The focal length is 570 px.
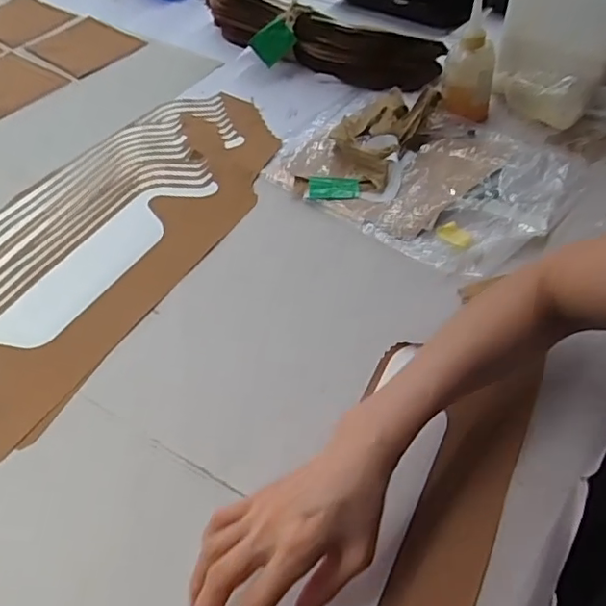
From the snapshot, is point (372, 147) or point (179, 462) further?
point (372, 147)

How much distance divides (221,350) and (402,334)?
181mm

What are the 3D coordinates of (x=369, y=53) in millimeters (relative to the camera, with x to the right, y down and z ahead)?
(97, -361, 827)

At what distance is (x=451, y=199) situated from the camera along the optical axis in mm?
667

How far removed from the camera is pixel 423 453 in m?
0.46

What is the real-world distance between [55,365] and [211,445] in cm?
18.6

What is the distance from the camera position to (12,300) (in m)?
0.62

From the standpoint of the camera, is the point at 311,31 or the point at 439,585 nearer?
the point at 439,585

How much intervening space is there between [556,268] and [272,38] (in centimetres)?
61.9

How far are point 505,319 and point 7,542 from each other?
0.43 meters

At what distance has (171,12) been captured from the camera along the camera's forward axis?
44.97 inches

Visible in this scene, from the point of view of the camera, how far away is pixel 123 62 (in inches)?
37.95

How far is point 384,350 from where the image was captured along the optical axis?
21.80 inches

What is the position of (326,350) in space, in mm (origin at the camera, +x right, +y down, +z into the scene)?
(23, 47, 562)

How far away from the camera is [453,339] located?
43.5 centimetres

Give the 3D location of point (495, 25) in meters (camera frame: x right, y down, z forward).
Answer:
(0.358, -0.515, 1.062)

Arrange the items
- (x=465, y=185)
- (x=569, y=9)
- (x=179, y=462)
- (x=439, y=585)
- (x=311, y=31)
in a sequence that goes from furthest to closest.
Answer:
(x=311, y=31) → (x=569, y=9) → (x=465, y=185) → (x=179, y=462) → (x=439, y=585)

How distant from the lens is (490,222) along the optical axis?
64.8cm

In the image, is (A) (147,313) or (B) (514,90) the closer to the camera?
(A) (147,313)

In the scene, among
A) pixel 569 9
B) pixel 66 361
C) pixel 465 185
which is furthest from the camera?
pixel 569 9

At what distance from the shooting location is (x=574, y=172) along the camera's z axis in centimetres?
70.5

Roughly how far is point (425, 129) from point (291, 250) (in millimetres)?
286

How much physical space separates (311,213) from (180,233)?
0.16 meters
